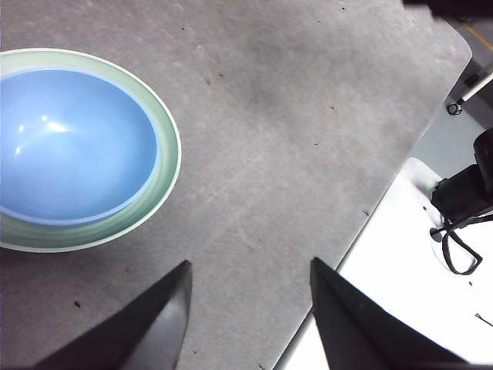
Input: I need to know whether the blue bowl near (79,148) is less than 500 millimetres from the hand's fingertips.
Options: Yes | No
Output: Yes
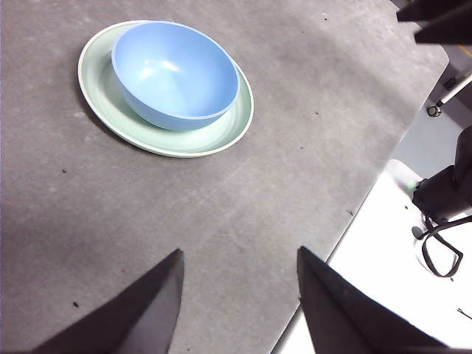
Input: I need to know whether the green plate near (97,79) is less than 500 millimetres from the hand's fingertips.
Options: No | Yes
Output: Yes
